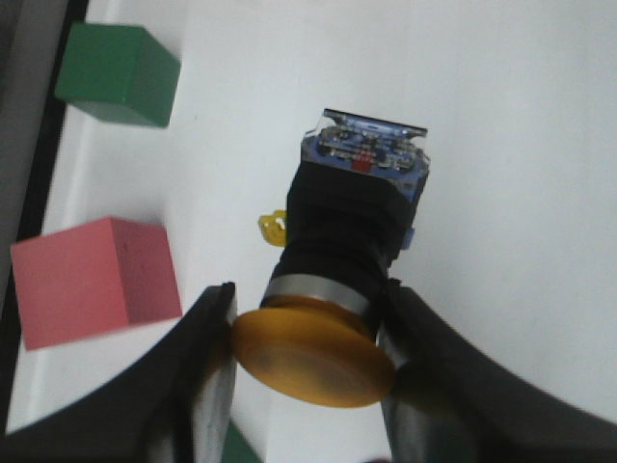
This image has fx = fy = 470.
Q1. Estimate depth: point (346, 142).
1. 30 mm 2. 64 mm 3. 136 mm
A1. 3.

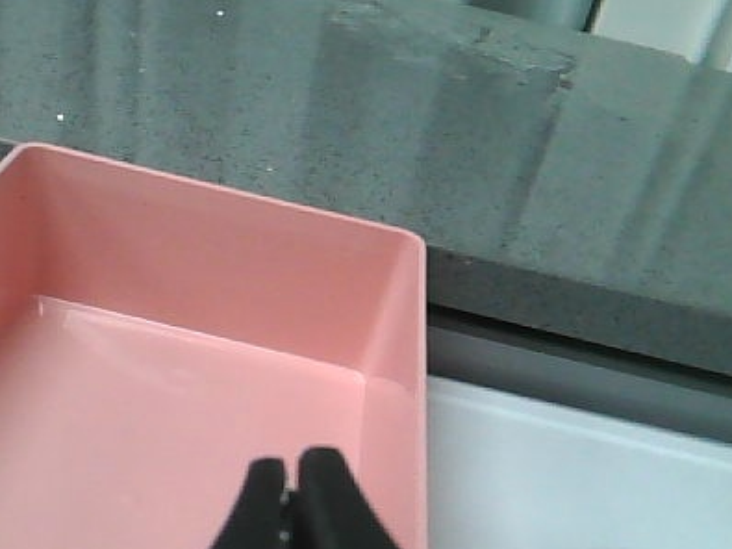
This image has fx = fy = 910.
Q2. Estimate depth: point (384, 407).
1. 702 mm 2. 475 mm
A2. 2.

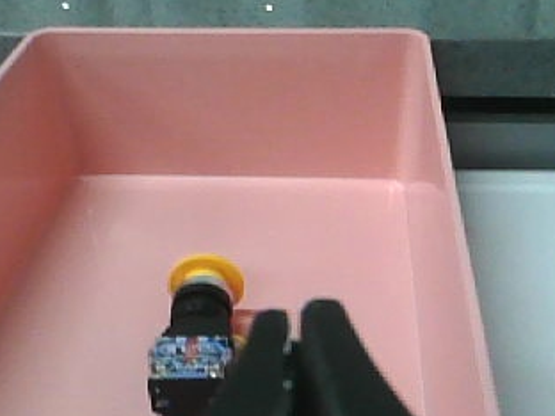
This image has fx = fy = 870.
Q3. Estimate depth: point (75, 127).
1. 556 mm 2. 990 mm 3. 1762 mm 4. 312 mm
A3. 1.

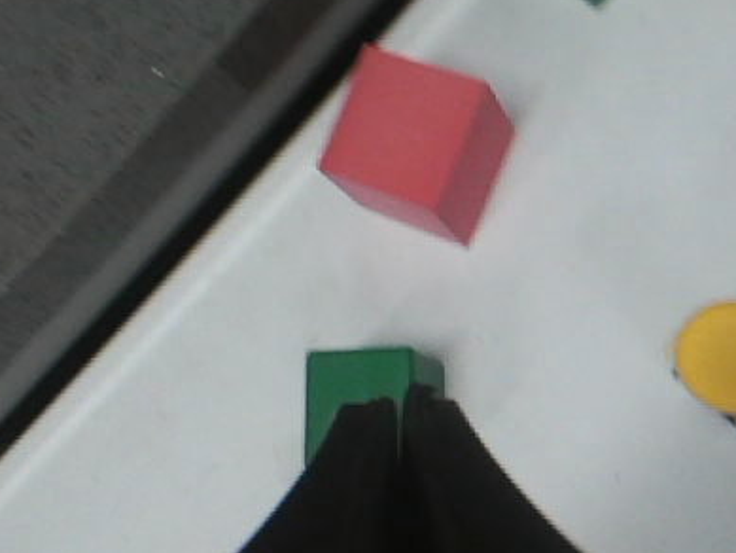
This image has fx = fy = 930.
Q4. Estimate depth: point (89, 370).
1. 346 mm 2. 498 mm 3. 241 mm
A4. 2.

